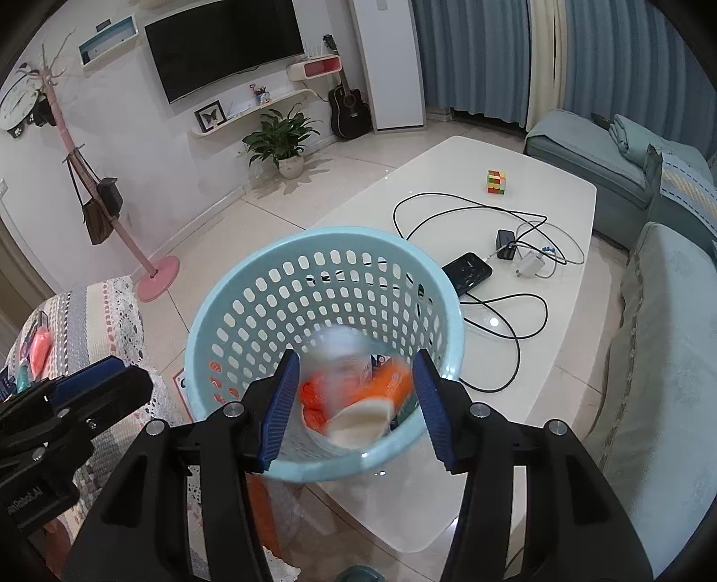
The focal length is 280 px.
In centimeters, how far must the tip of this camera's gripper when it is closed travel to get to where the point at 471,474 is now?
8.0

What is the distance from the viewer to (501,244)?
561mm

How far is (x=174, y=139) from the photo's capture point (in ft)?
4.138

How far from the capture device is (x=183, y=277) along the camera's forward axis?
139.1cm

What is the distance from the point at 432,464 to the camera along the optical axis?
34.5cm

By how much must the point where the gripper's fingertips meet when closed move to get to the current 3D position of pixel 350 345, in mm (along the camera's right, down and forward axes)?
(-13, 43, 271)

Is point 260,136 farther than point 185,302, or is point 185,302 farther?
point 260,136

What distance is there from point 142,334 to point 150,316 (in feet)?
4.557

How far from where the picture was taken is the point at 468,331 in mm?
485

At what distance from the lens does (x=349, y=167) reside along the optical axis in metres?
1.831

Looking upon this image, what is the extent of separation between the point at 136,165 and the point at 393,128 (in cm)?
211.1

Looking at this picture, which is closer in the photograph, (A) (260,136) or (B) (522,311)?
(B) (522,311)

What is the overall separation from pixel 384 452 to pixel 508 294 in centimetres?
47.3

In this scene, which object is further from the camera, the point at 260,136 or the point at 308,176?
the point at 308,176

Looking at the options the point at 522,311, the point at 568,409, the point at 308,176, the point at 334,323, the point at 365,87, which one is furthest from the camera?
the point at 365,87

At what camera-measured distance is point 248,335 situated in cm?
32.2

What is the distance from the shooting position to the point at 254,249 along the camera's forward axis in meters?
1.408

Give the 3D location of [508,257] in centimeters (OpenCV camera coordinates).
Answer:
(34.1, -7.7, 56.2)

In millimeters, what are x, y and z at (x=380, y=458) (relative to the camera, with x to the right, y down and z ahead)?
(14, 109, 156)

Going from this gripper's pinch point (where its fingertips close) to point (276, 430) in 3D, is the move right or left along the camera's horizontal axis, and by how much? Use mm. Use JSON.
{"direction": "left", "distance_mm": 28}

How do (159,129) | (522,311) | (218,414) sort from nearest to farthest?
1. (218,414)
2. (522,311)
3. (159,129)

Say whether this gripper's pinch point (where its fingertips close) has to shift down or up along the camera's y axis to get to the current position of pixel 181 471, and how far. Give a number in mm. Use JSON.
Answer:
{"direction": "down", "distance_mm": 19}

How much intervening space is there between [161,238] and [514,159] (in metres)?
2.057

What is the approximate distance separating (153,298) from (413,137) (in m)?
2.286

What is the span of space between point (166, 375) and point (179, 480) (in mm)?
1295

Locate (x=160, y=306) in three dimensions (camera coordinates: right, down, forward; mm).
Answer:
(-1124, 90, 1278)

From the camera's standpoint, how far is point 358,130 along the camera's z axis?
220.1cm
